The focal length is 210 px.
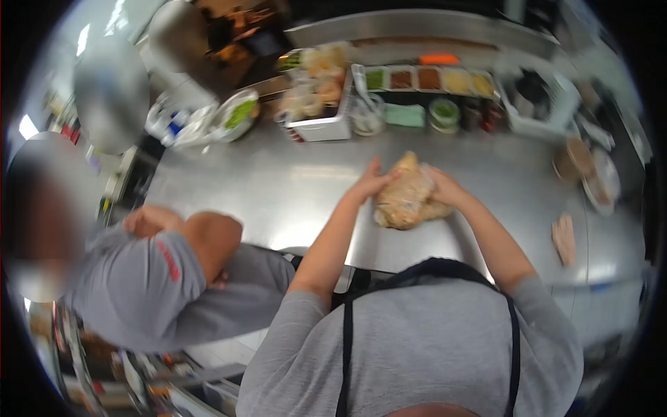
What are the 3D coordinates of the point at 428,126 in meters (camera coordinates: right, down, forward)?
(0.285, -0.255, 0.557)

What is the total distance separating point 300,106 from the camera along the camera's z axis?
1.760 ft

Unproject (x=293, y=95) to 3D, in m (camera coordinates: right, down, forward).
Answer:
(-0.126, -0.369, 0.601)

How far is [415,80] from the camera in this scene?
1.726 feet

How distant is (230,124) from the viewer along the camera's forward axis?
897 millimetres

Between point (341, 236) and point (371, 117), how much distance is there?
0.400m

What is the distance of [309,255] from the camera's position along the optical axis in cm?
35.3

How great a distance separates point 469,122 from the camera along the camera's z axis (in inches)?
18.95

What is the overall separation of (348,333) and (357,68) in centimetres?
63.4

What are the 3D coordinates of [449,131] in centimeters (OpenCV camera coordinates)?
(34.2, -23.6, 53.3)

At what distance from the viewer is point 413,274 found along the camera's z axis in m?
0.348

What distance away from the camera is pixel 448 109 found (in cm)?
49.2

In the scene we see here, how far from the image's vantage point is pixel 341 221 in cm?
36.7

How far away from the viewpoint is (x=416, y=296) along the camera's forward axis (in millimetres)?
222

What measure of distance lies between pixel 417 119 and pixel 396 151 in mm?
131
